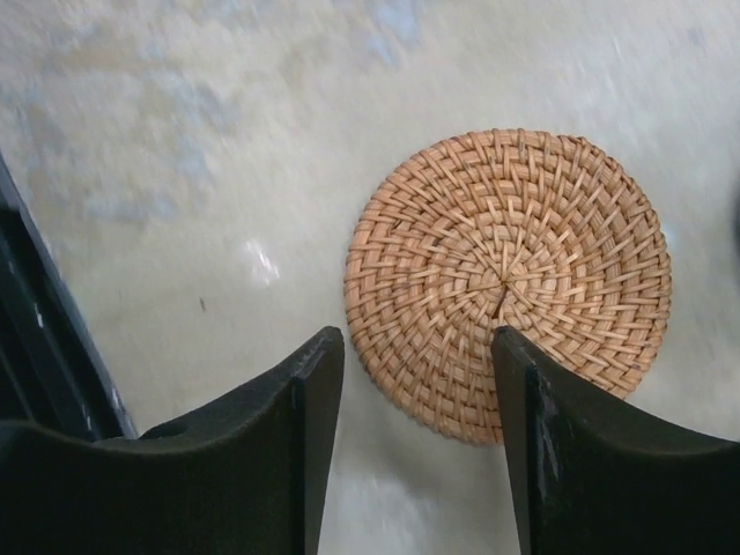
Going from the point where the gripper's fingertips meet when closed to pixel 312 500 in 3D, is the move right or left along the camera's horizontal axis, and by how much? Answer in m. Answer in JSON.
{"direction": "left", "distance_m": 0.027}

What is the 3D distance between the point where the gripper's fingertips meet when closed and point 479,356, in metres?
0.021

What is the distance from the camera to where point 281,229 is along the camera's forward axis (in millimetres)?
173

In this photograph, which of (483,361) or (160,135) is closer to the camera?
(483,361)

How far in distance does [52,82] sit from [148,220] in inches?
2.55

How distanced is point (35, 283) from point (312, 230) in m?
0.103

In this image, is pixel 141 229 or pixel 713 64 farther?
pixel 141 229

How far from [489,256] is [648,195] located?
0.052 m

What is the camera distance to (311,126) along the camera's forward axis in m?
0.172

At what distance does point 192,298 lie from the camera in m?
0.179

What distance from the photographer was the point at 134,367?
0.182m

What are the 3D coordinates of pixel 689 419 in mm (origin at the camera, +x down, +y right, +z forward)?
(43, 96, 140)

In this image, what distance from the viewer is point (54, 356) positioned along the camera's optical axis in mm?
186

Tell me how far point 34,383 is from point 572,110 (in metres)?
0.203

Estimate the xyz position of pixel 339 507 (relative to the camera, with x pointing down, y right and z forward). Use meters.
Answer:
(0.075, -0.010, 0.163)

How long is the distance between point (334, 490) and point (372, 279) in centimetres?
7.0

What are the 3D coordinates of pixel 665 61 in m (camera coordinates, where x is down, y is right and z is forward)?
(-0.067, 0.092, 0.147)

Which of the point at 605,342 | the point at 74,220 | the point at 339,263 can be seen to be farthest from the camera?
the point at 74,220

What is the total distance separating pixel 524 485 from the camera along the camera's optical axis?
0.337 feet

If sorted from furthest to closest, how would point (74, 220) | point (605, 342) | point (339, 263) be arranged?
point (74, 220) > point (339, 263) > point (605, 342)

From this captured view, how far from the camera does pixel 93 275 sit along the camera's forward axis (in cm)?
18.8

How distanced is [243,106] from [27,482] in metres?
0.160

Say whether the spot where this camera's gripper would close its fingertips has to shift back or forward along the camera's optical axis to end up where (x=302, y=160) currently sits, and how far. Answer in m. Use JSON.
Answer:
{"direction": "forward", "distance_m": 0.024}

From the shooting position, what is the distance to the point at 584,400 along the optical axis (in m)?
0.085

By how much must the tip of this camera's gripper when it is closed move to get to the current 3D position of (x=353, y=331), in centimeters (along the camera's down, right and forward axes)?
(0.0, -1.9, 1.3)

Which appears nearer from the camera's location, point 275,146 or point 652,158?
point 652,158

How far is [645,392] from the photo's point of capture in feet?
0.472
